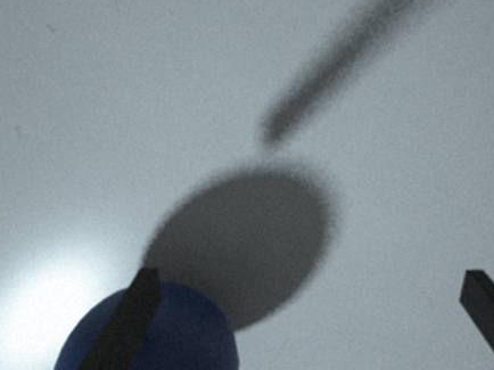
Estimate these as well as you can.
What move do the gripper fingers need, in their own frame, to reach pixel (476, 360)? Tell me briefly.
Go 8.8cm to the right, 7.7cm down and 4.2cm forward.
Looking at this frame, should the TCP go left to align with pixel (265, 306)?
Yep.
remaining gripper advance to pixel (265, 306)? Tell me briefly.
Still 4.2cm.
